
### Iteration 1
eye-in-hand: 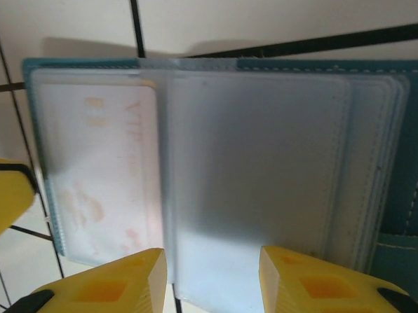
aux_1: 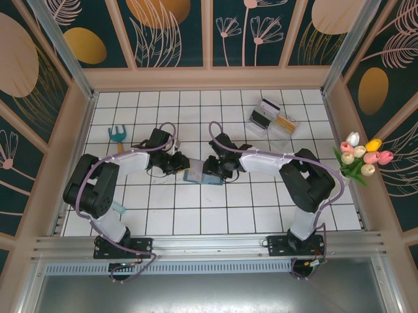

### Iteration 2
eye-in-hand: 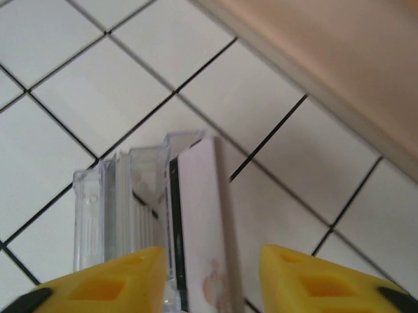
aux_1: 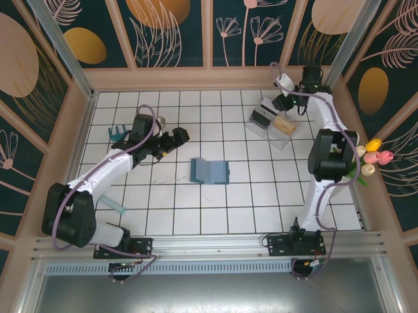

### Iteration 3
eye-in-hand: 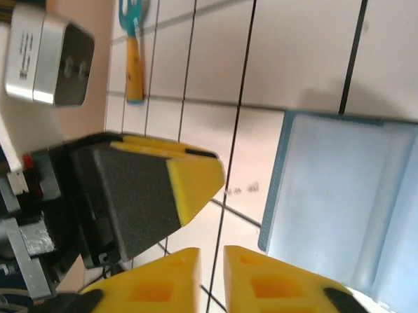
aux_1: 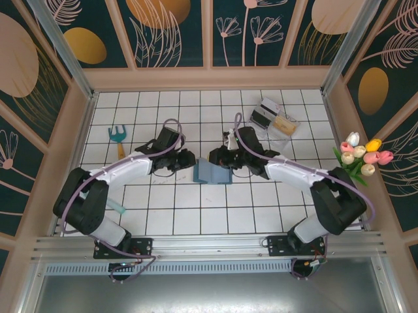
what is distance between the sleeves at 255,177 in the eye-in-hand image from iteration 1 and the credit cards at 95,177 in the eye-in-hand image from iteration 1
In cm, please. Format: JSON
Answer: {"result_cm": 7.4}
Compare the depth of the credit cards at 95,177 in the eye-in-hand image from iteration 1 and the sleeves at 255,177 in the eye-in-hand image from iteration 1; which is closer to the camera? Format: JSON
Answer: {"result": "sleeves"}
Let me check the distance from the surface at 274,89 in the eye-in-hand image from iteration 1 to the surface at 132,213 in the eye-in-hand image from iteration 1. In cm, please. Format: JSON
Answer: {"result_cm": 8.0}
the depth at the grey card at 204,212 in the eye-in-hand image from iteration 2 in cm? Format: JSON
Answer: {"result_cm": 13.9}
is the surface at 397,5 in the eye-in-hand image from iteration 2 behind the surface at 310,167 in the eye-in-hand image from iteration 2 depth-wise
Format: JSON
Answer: {"result": false}
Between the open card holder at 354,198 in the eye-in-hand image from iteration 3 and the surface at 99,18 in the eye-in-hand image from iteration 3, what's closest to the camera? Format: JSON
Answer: {"result": "open card holder at 354,198 in the eye-in-hand image from iteration 3"}
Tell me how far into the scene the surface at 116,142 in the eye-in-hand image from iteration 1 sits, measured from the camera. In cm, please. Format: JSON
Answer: {"result_cm": 11.3}
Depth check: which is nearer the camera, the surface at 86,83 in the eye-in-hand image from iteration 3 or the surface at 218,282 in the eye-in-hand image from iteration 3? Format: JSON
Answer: {"result": "surface at 86,83 in the eye-in-hand image from iteration 3"}
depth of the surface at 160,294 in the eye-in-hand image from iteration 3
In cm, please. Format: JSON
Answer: {"result_cm": 6.9}
